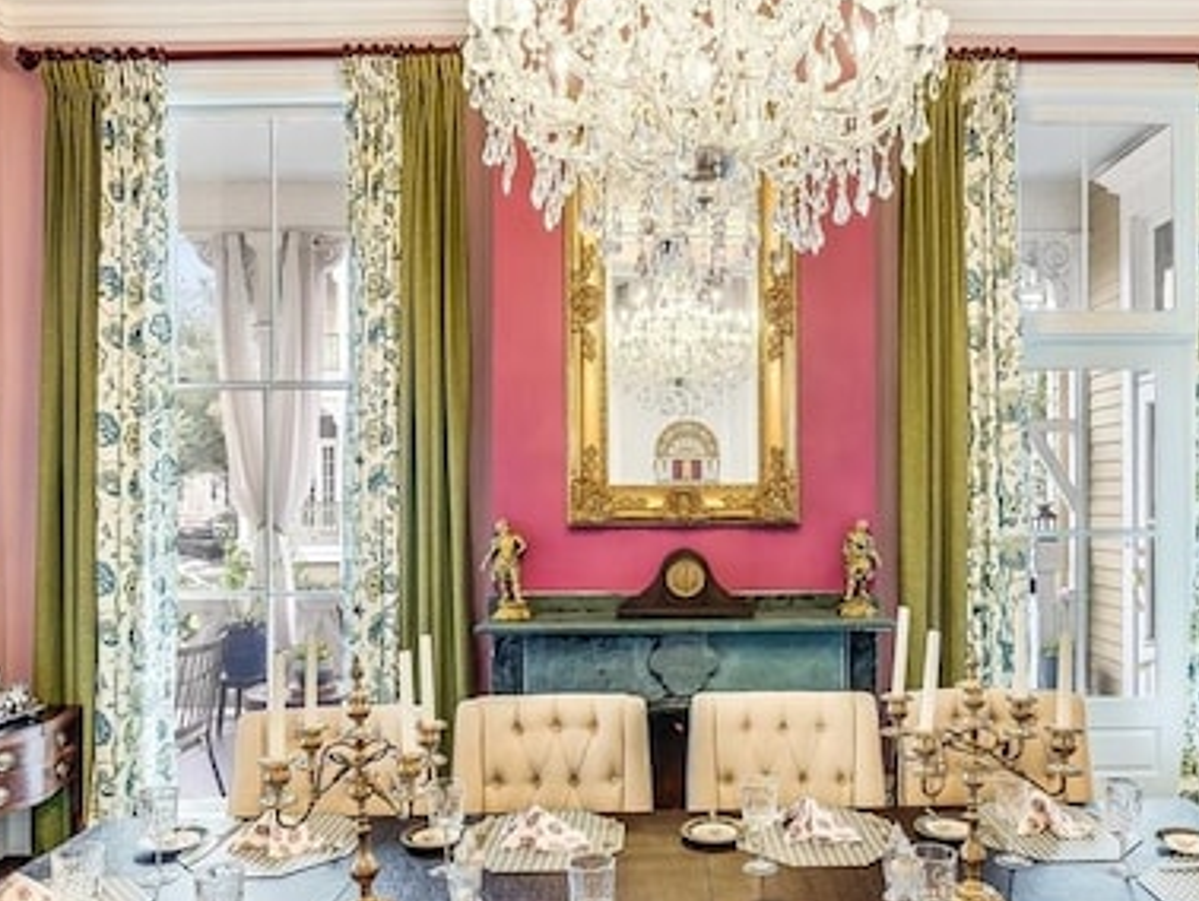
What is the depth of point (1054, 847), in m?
2.20
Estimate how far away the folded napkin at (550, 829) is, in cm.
220.7
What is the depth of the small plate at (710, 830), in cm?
223.8
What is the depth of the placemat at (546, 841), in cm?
222.6
